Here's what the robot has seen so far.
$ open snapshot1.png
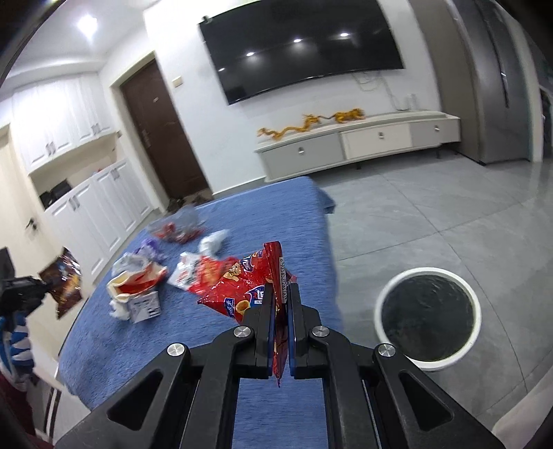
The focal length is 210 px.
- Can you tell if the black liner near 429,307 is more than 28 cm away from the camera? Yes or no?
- yes
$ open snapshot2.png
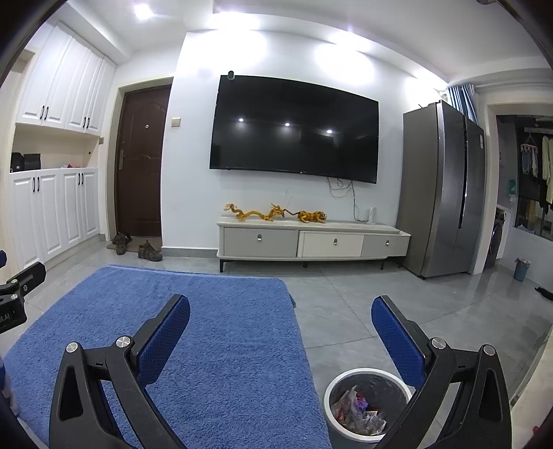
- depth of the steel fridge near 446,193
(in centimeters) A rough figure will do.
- 147 cm
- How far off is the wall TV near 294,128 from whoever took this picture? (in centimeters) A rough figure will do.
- 167 cm
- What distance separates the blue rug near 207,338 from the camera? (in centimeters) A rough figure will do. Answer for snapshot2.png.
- 34 cm
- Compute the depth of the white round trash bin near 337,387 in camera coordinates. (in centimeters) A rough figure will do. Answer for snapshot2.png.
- 46 cm
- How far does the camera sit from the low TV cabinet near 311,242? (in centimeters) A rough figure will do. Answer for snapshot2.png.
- 173 cm
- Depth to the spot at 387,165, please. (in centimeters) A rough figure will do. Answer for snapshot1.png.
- 154 cm
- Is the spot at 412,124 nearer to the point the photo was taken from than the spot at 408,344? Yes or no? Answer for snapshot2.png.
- no
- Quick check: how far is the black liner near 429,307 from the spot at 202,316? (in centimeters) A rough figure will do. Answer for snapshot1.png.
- 54 cm
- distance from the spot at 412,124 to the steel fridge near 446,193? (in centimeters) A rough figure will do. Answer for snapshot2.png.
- 84 cm
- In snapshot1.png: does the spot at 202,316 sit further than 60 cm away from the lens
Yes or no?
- no
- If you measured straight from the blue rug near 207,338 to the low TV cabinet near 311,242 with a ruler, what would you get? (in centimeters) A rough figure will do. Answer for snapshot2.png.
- 145 cm
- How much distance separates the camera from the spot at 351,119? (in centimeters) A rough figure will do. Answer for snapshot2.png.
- 171 cm
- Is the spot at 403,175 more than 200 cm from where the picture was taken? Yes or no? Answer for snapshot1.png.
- no
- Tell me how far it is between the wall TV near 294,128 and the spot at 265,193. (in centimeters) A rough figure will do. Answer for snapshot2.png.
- 64 cm
